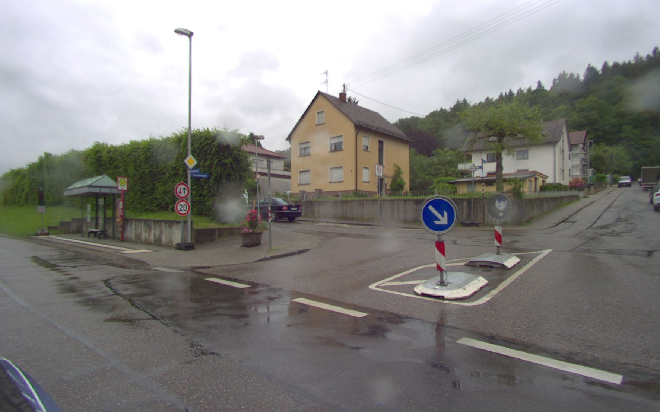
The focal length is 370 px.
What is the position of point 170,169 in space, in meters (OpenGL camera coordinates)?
(-8.03, 1.76, -18.55)

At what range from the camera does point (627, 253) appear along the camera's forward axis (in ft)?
31.9

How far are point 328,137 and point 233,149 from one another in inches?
736

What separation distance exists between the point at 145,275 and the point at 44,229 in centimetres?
1151

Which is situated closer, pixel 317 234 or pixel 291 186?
pixel 317 234

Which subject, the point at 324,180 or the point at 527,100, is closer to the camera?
the point at 527,100

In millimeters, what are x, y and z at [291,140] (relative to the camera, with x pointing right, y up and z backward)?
(-3956, 6423, -37366)

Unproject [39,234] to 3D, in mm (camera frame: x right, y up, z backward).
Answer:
(-17654, -1706, -22386)

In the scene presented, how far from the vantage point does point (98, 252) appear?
13927 millimetres

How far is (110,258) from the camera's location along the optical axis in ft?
42.4

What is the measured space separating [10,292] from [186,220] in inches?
368

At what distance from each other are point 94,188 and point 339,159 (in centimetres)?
2000

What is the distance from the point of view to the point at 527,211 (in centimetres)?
595

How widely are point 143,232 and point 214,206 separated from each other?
3.42m

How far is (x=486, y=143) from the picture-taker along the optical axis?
23.2 meters

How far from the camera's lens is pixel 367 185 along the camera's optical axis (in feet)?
110

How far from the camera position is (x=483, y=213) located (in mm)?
6178

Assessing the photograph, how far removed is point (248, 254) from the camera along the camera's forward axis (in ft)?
39.0

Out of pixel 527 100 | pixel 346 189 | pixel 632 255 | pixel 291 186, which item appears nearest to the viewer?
pixel 527 100

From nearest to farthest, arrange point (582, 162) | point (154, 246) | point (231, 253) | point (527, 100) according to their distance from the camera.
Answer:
point (527, 100) < point (231, 253) < point (154, 246) < point (582, 162)

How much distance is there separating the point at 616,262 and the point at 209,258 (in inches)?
424

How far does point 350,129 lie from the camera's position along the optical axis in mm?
32355

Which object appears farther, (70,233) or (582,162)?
(582,162)
